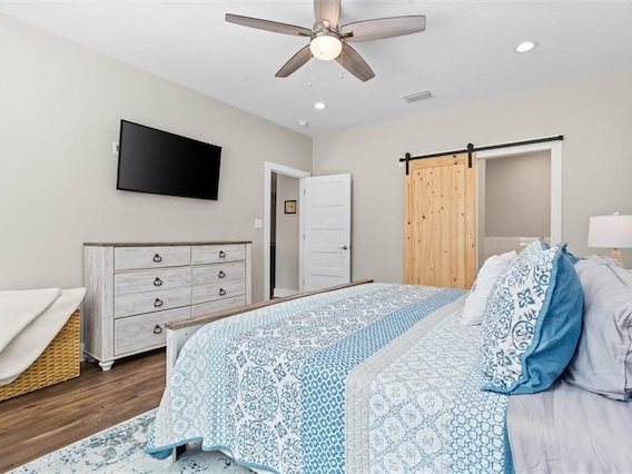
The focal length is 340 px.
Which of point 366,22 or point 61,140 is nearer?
point 366,22

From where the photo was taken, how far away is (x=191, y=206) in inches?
147

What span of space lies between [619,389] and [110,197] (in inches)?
139

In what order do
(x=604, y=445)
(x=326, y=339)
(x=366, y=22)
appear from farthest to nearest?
(x=366, y=22) → (x=326, y=339) → (x=604, y=445)

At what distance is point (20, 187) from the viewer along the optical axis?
8.51 feet

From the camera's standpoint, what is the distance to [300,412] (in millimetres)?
1144

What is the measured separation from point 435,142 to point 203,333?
3.73 m

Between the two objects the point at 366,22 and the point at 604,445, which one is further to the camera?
the point at 366,22

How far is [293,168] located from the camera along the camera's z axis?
501cm

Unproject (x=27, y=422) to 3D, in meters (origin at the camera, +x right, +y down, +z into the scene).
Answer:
(-1.63, 1.05, 1.98)

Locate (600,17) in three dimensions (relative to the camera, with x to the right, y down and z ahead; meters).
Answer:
(2.06, -1.59, 2.36)

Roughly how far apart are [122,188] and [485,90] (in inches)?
149

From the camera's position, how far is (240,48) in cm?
287

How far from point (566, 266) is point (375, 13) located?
2.21 metres

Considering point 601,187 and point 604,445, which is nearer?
point 604,445

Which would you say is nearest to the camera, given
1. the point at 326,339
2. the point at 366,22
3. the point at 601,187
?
the point at 326,339

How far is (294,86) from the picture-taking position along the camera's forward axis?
3559mm

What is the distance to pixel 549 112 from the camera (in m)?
3.46

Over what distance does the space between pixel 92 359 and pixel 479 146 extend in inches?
174

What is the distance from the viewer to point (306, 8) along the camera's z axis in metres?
2.36

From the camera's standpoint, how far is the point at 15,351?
2.23 m

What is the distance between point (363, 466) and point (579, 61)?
3.74 m

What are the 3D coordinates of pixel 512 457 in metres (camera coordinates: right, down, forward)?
(0.47, 0.53, 0.80)
